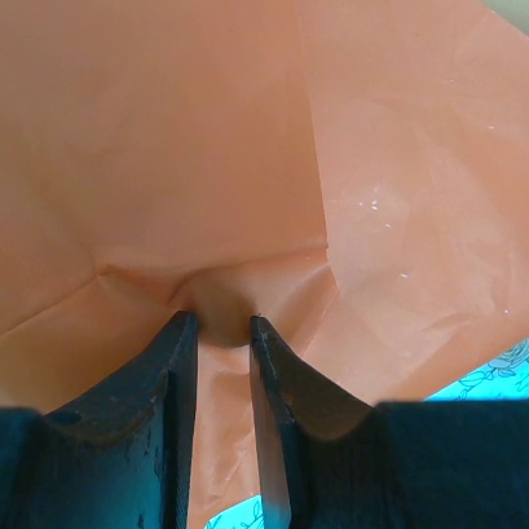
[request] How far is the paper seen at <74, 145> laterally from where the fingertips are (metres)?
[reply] 0.037 left
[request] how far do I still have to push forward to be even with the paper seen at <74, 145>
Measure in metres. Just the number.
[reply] 0.021
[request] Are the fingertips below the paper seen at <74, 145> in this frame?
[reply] yes
